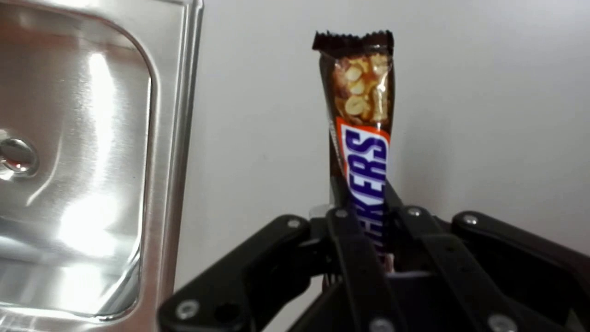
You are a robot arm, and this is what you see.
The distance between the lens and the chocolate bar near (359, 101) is 135 mm.
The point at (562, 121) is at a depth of 295 mm.
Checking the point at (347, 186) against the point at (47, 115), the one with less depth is the point at (347, 186).
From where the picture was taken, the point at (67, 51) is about 361 mm away.
